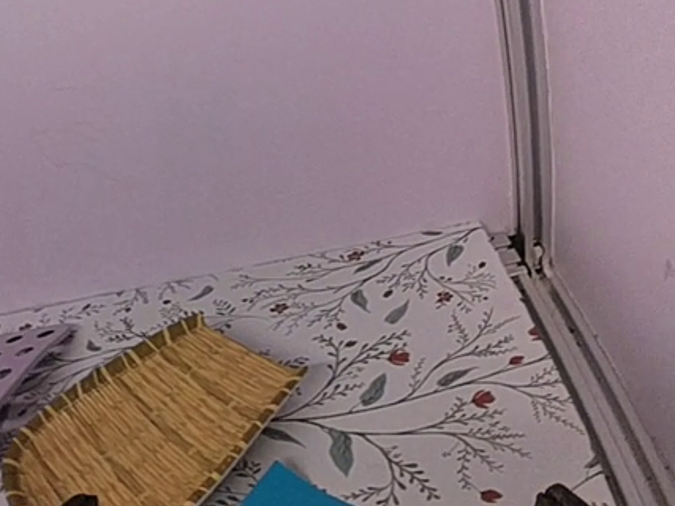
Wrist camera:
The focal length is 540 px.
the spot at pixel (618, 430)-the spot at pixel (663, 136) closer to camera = the spot at pixel (663, 136)
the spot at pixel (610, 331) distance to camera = 0.382 m
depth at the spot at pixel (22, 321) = 0.533 m
